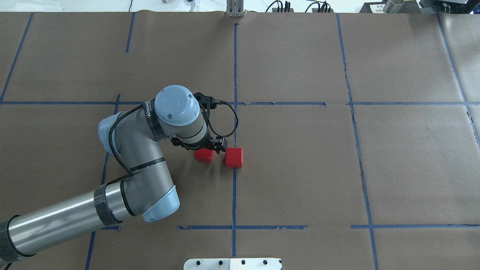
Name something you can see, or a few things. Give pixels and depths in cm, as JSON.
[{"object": "aluminium profile post", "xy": [234, 8], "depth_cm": 99.2}, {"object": "metal cup", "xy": [391, 6], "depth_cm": 107.5}]
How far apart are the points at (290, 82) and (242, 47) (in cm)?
22.7
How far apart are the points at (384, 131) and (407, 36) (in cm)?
42.3
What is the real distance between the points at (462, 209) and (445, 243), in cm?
12.5
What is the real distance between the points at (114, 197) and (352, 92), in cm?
80.1
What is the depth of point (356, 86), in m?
0.927
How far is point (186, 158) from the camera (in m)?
0.827
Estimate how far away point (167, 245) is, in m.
0.738
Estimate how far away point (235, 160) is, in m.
0.776
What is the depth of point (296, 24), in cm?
102.1
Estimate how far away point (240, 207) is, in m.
0.775
